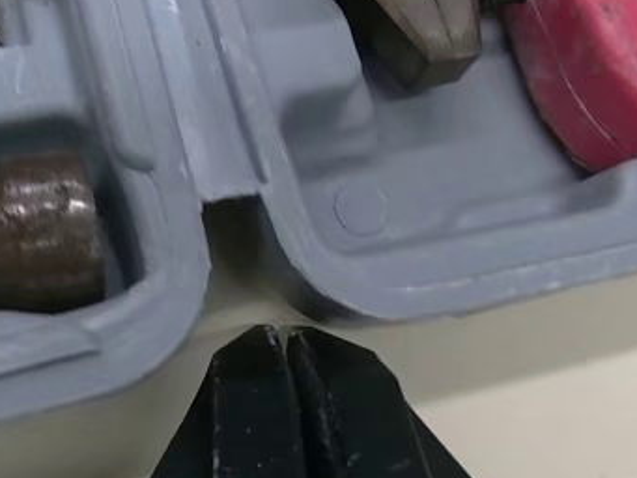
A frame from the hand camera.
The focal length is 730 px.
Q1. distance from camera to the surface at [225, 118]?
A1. 89 mm

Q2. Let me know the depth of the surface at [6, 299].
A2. 77 mm

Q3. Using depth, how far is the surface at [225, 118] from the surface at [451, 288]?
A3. 34 mm

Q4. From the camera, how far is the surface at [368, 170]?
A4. 109 mm

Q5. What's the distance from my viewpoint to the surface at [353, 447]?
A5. 70 mm

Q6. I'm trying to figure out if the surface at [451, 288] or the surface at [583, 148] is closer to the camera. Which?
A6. the surface at [451, 288]

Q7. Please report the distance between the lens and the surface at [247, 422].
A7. 74 mm

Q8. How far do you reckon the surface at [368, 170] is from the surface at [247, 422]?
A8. 48 mm

